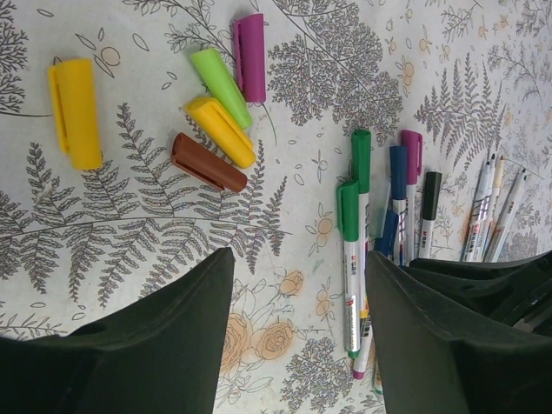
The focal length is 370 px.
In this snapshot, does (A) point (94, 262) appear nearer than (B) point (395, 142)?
Yes

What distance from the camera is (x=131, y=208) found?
17.7cm

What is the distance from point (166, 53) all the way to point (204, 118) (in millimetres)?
32

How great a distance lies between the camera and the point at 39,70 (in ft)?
0.484

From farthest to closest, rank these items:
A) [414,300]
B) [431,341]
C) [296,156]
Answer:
[296,156]
[414,300]
[431,341]

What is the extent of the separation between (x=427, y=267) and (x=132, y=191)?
217mm

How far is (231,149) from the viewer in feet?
0.615

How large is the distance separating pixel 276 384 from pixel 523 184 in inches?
14.61

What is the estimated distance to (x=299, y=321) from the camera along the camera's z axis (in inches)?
10.02

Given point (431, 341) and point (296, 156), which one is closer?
point (431, 341)

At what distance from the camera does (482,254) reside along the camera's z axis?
38.5 centimetres

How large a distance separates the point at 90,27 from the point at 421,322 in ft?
0.526

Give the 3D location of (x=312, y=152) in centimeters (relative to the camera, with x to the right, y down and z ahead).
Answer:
(2.3, -3.4, 23.2)

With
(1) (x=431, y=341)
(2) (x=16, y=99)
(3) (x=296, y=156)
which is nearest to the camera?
(1) (x=431, y=341)

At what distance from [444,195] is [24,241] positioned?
311 mm

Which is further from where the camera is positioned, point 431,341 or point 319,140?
point 319,140

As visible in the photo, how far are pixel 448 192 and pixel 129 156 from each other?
27.9cm

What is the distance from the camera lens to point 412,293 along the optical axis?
9.5 cm

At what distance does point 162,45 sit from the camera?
0.170m

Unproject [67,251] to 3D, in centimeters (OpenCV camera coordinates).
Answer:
(-8.8, 1.9, 16.5)

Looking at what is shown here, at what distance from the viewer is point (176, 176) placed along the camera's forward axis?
7.29 inches

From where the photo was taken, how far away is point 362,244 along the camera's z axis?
0.857 feet

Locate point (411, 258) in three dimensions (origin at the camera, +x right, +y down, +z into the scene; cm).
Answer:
(11.6, 4.4, 31.1)
